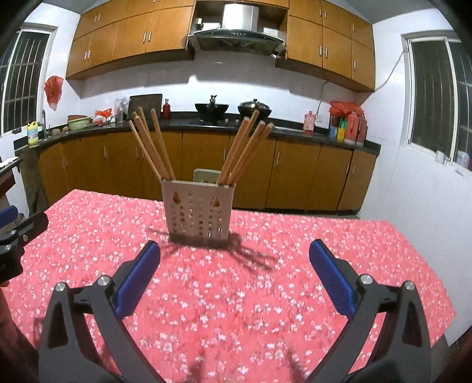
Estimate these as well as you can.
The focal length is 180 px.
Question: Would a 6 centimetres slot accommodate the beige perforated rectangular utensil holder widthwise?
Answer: no

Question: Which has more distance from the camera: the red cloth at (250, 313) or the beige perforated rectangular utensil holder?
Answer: the beige perforated rectangular utensil holder

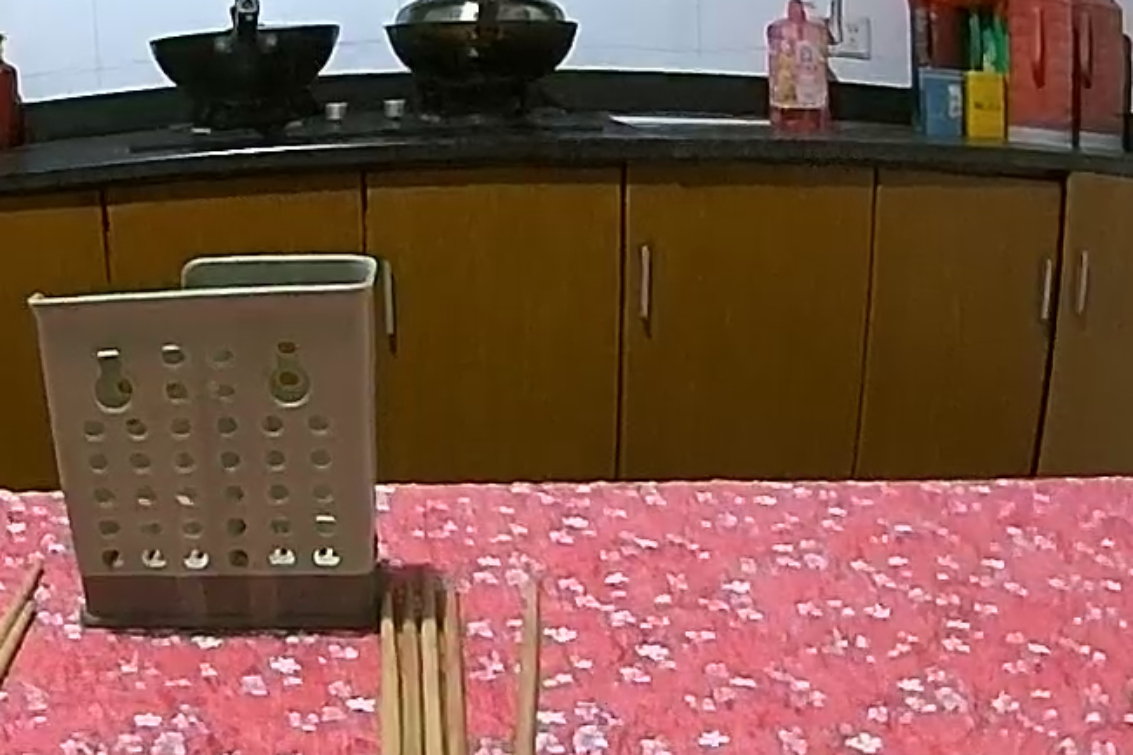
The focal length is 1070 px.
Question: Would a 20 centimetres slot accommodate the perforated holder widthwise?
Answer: yes

